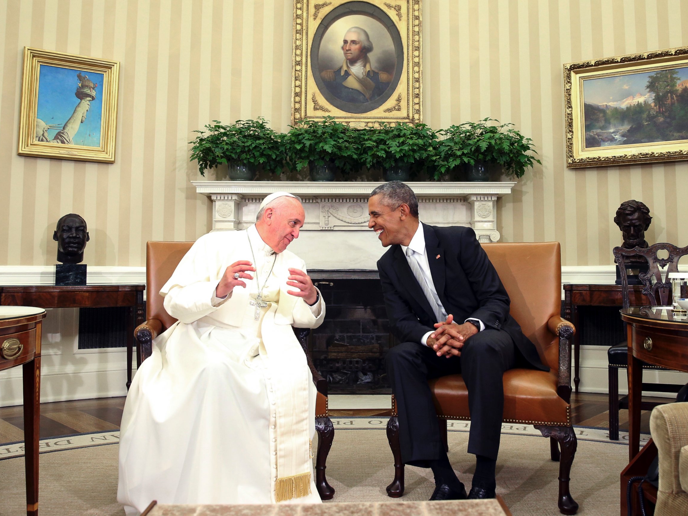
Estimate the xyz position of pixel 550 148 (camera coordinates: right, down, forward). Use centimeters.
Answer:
(188, -99, 475)

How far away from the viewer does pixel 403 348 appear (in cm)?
236

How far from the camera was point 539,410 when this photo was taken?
2130mm

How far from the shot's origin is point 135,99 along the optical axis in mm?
4796

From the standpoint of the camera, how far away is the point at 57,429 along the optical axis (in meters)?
3.48

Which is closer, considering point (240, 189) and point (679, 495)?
point (679, 495)

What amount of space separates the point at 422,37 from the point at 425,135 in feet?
3.79

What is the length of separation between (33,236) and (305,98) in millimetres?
2612

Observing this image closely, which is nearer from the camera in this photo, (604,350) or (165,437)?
(165,437)

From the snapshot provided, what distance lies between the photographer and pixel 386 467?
275 centimetres

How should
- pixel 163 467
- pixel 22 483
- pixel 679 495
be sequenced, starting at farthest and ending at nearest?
pixel 22 483 → pixel 163 467 → pixel 679 495

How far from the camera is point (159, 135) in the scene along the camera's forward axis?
15.8ft

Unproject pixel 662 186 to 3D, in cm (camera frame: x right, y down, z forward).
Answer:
(274, -61, 447)

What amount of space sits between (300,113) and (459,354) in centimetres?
319

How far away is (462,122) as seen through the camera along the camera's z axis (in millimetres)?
4808

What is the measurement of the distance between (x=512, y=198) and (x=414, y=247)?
2450 millimetres

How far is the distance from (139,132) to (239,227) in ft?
4.10

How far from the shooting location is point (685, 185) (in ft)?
14.5

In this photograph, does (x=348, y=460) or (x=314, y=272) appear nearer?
(x=348, y=460)

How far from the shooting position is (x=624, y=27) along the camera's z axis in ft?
15.2

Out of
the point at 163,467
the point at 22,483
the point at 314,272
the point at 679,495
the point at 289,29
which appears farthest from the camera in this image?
the point at 289,29

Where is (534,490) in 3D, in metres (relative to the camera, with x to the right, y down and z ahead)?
(0.88, 1.07, 2.41)

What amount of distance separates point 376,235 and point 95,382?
2662mm
